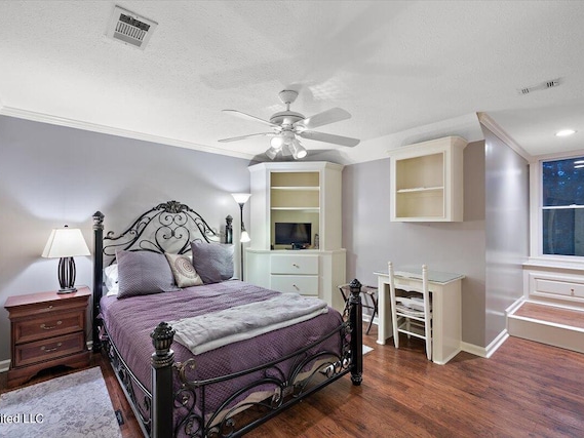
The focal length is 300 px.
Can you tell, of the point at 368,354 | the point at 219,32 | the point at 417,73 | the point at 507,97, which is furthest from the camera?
the point at 368,354

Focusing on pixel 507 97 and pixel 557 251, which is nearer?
pixel 507 97

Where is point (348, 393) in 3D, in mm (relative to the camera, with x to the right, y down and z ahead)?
(460, 1438, 2455)

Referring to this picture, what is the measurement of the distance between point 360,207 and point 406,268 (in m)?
1.07

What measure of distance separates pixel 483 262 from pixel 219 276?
9.69ft

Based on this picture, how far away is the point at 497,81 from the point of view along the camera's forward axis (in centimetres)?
235

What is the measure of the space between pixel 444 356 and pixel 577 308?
8.54 ft

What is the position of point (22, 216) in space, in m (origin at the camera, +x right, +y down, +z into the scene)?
(-2.64, -0.02, 2.80)

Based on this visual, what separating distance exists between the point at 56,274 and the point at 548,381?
15.8 feet

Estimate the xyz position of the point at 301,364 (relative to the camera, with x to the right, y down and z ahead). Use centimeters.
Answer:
(6, 107, 217)

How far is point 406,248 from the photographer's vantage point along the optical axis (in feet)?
12.8

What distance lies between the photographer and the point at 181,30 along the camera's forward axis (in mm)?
1676

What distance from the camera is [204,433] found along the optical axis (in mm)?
1609

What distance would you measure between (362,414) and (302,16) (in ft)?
8.59

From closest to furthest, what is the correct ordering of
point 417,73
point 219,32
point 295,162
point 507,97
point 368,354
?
1. point 219,32
2. point 417,73
3. point 507,97
4. point 368,354
5. point 295,162

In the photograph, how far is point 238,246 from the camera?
457 cm

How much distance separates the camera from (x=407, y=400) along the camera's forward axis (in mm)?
2371

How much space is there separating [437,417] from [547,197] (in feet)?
14.5

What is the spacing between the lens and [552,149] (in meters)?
4.48

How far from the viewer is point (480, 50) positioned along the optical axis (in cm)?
193

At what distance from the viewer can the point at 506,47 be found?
190cm

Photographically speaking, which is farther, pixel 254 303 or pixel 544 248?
pixel 544 248

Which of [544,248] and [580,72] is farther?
[544,248]
